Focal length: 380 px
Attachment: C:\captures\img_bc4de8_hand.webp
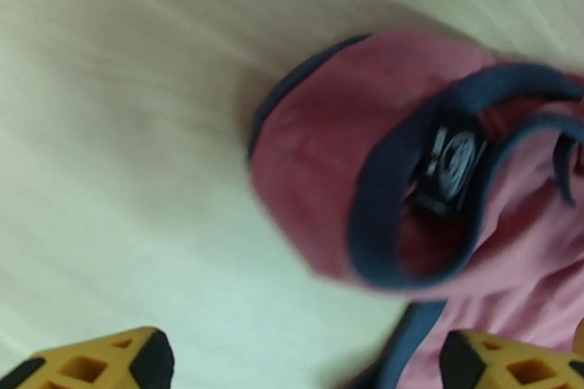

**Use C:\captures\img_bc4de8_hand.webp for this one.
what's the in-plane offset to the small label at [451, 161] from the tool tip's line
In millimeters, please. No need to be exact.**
Move the gripper 57 mm right and 22 mm up.

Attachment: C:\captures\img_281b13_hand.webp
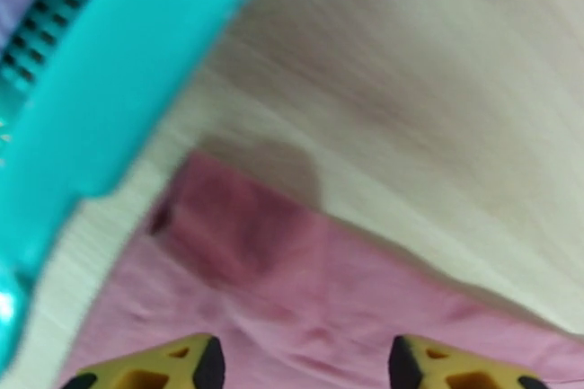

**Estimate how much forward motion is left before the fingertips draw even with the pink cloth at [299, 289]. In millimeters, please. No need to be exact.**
The pink cloth at [299, 289] is 52 mm ahead.

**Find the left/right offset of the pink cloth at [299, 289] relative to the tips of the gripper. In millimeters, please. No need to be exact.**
3 mm left, roughly.

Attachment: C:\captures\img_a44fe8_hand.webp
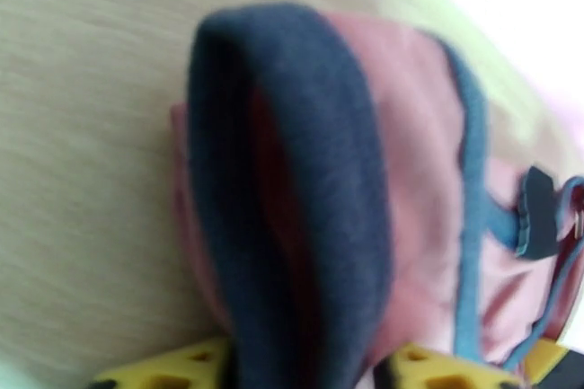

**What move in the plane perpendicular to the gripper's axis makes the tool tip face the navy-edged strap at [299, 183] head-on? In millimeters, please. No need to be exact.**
Approximately 3 mm left and 58 mm up.

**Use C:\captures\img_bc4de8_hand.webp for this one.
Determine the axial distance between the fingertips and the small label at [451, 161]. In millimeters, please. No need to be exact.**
Looks like 68 mm.

